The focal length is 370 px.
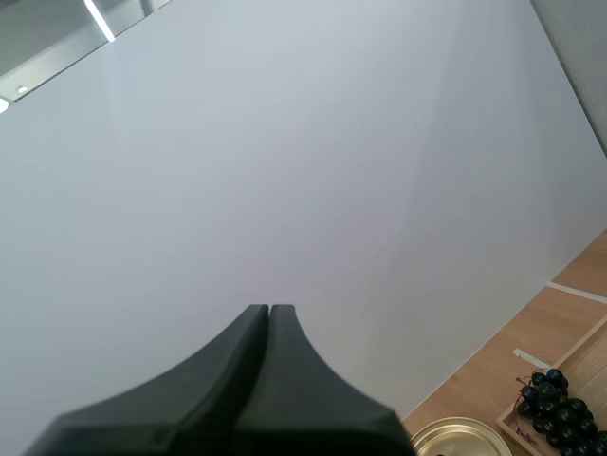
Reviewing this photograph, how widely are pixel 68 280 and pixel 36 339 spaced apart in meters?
0.095

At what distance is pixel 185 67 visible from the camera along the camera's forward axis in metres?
0.520

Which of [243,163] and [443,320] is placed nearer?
[243,163]

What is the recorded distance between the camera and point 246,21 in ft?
1.764

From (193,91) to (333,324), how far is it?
0.431 metres

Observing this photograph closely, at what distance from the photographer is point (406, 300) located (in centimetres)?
66.6

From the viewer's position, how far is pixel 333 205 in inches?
23.78

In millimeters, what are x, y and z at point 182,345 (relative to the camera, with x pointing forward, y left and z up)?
(569, 198, -185)

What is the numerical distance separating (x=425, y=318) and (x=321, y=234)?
10.36 inches

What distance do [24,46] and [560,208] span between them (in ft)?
9.200

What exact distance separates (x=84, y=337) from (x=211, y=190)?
281 millimetres

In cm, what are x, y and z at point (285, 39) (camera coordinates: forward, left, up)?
(55.4, 3.8, 28.2)

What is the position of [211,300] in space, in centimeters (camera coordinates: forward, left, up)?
(57.2, 15.2, -11.6)

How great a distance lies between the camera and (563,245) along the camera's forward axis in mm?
743

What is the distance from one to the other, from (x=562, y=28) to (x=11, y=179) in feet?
2.998

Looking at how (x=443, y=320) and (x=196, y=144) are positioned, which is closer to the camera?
(x=196, y=144)

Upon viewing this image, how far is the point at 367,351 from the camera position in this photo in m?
0.659

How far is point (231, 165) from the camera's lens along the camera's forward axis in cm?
55.4

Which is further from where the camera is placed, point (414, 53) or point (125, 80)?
point (414, 53)

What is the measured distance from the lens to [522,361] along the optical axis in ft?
2.104

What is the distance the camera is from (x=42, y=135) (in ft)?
1.591
